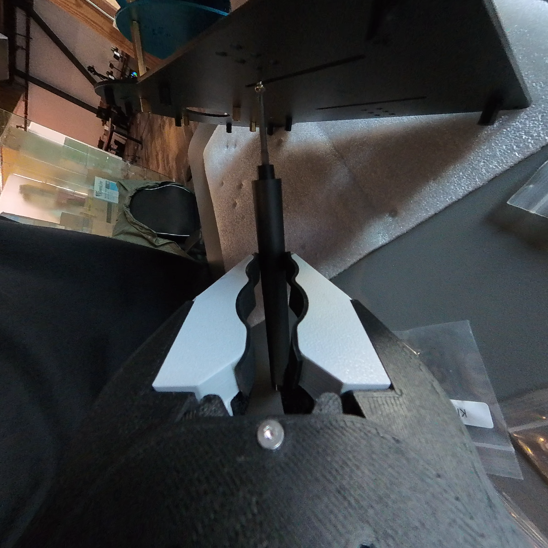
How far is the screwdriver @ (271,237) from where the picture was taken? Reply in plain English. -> The screwdriver @ (271,237) sits about 13.1 centimetres away.
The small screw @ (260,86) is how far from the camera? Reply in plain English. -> The depth is 10.8 centimetres.
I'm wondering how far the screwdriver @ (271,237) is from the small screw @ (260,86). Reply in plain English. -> ~7.1 centimetres
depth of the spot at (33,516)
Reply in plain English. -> Roughly 13.2 centimetres from the viewpoint.
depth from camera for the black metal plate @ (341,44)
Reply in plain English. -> 6.9 centimetres, roughly.
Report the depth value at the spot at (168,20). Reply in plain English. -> It's about 15.0 centimetres away.
